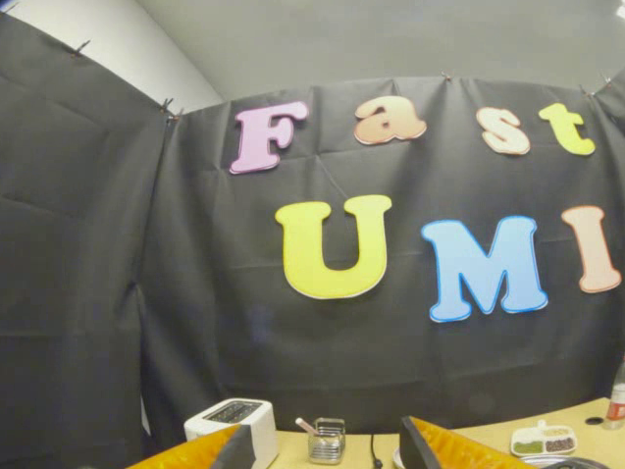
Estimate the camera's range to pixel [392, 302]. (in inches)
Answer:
33.1 in
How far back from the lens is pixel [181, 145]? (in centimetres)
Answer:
123.7 cm
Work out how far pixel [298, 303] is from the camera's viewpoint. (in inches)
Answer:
35.0 in
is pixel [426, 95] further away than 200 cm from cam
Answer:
no
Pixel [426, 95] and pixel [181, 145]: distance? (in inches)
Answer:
41.1 in
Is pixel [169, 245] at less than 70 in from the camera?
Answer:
yes
